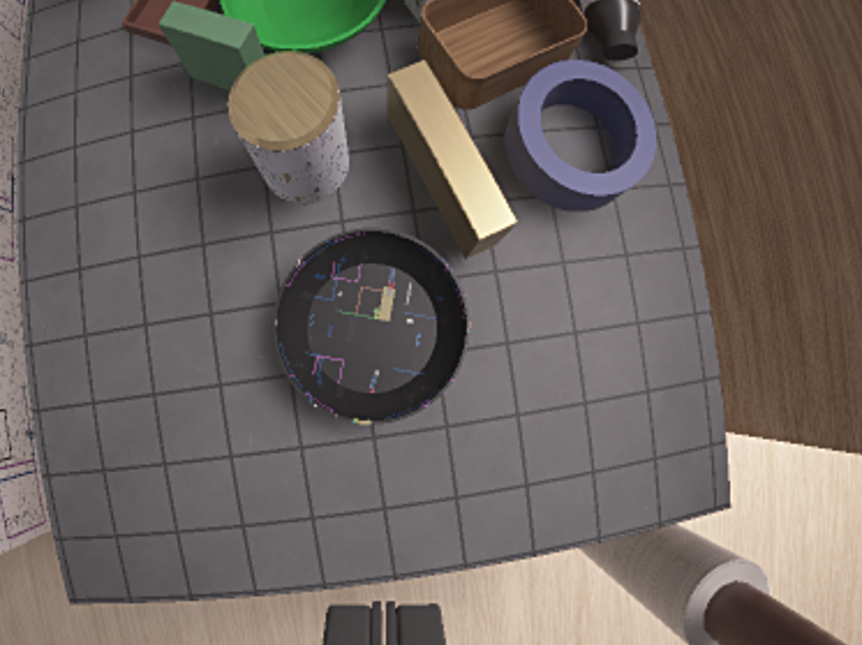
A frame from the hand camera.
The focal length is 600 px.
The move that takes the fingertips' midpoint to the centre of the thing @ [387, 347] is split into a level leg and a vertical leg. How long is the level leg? About 81 millimetres
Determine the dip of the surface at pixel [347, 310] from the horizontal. About 0 deg
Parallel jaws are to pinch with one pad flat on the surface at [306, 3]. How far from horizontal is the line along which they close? About 90 deg
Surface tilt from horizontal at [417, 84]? About 0 deg
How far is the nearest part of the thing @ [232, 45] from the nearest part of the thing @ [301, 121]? About 34 millimetres
